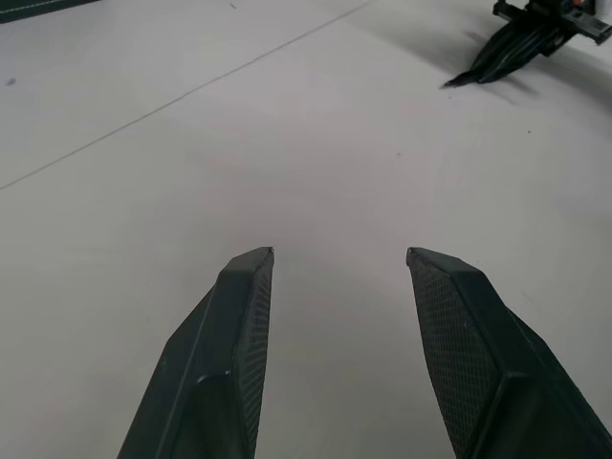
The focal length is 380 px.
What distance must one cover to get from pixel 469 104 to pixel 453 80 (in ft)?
0.099

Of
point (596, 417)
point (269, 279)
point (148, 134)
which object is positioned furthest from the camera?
point (148, 134)

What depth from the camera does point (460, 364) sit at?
0.227ft

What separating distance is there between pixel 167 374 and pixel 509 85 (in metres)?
0.376

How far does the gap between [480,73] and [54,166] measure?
333mm

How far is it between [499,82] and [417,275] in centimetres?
31.6

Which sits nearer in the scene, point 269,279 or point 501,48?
point 269,279

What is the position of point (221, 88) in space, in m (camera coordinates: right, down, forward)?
(-0.063, -0.106, 0.278)

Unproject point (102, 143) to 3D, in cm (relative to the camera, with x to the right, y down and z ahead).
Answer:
(-12.8, -5.5, 23.5)

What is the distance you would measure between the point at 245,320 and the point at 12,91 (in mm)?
285

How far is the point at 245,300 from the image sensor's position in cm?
7.0

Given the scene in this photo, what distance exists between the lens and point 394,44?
352 mm

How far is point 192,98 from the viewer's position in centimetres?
26.8

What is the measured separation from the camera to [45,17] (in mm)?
312

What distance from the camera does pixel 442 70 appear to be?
33.5cm

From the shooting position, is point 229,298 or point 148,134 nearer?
point 229,298

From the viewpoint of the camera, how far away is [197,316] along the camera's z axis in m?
0.069

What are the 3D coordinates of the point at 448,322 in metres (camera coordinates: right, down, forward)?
(0.028, 0.018, 0.075)

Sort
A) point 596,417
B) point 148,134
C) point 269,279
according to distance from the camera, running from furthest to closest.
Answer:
point 148,134
point 269,279
point 596,417

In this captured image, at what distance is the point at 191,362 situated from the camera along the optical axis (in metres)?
0.061

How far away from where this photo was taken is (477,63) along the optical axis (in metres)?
0.327

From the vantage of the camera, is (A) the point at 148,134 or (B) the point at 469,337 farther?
(A) the point at 148,134
